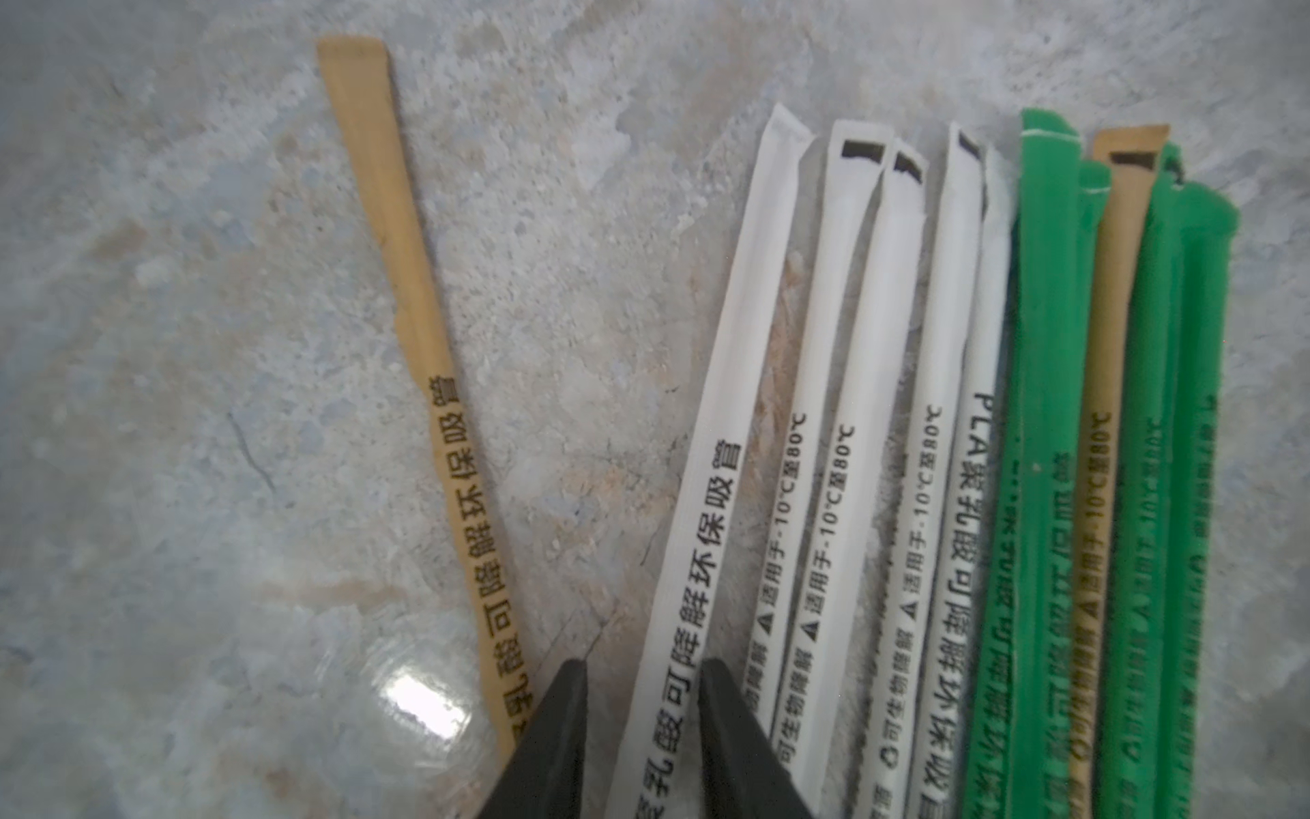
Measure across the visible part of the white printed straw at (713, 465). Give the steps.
True span ~ 1.2 cm
Endpoints: (687, 459), (740, 471)
Span in pixels = sqrt((740 - 687)**2 + (471 - 459)**2) = 54 px
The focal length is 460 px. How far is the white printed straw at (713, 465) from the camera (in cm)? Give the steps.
Distance from the camera = focal length * true span / span in pixels = 460 * 1.2 / 54 = 10.2 cm
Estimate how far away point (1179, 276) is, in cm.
11.9
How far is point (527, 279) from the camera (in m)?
0.109
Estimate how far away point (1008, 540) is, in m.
0.105
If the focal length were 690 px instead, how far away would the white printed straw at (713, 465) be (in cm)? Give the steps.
Distance from the camera = focal length * true span / span in pixels = 690 * 1.2 / 54 = 15.3 cm
